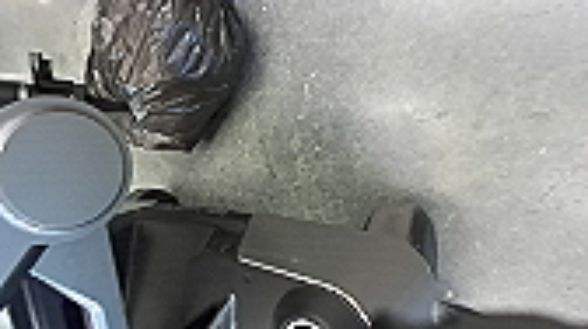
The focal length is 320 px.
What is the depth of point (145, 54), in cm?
47.8
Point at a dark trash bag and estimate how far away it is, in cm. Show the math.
Pixel: (166, 61)
Edge pixels: (89, 75), (239, 75)
Apparent size = 239 - 89 = 150 px
Actual size ≈ 24.4 cm
Depth = focal length × actual size / apparent size = 320 × 24.4 / 150 = 52.1 cm
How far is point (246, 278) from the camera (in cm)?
31.6
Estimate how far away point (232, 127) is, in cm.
65.6
